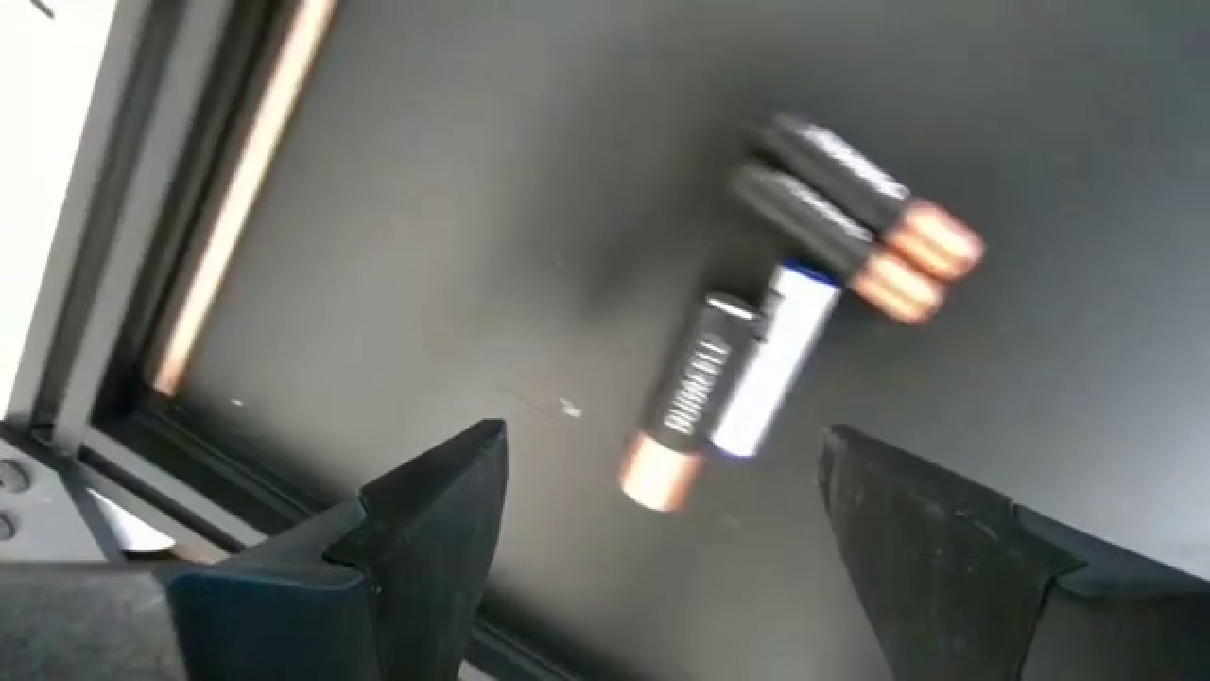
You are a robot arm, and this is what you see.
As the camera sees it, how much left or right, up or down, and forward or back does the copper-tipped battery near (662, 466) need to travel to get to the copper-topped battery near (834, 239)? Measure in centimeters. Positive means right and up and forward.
3.0, 4.5, -2.0
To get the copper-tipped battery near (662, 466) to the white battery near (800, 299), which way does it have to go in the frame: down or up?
up
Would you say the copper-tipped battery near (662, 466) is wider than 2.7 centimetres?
Nope.
